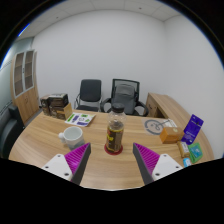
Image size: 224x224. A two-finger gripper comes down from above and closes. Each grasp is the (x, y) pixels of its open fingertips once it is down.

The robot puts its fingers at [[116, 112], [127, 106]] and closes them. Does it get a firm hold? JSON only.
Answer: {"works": false, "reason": "finger_hits_object"}

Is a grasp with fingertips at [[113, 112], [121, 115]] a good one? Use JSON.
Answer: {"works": false, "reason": "too_narrow"}

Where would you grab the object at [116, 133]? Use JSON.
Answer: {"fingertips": [[106, 110], [128, 118]]}

